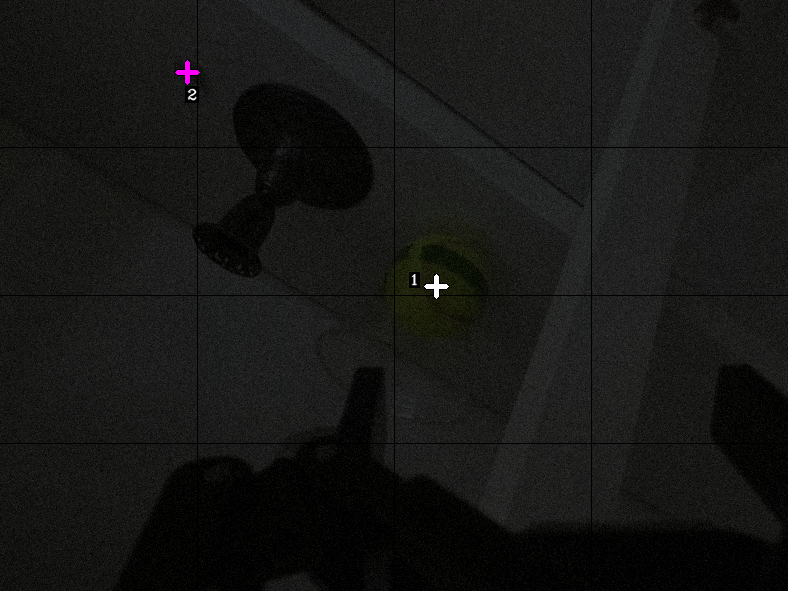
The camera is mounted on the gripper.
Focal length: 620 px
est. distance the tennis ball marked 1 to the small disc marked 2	0.189 metres.
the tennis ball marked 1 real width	0.061 metres.
